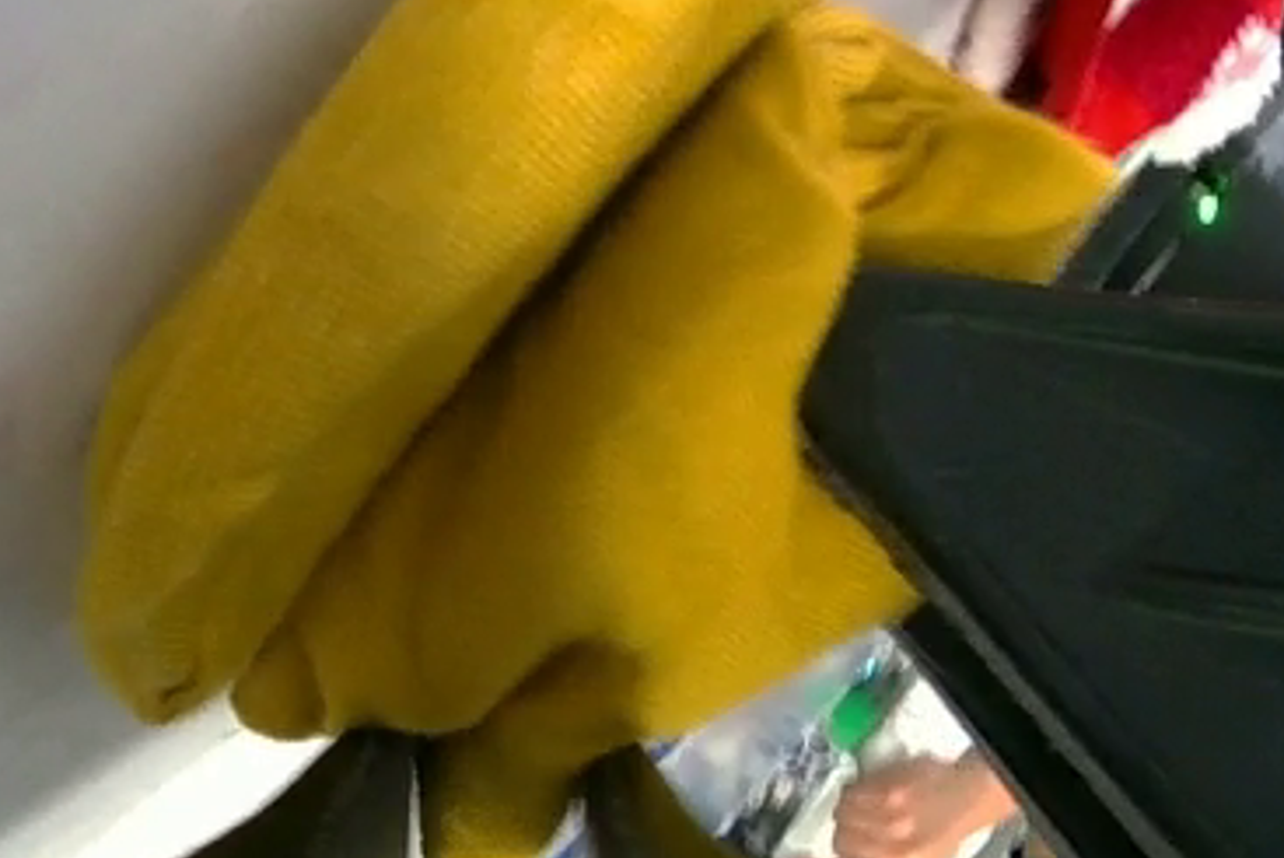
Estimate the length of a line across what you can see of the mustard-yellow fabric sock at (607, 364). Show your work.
True span ≈ 7.9 cm
Edge pixels: (331, 730), (865, 23)
Span in the image = √((865 - 331)² + (730 - 23)²) = 886 px
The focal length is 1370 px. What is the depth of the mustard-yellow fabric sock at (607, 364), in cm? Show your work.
Depth = focal length · true span / span in the image = 1370 · 7.9 / 886 = 12.2 cm
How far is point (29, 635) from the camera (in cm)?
10.7
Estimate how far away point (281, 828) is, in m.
0.106
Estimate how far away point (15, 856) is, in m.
0.131
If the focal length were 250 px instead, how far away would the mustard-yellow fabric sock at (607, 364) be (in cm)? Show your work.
Depth = focal length · true span / span in the image = 250 · 7.9 / 886 = 2.2 cm
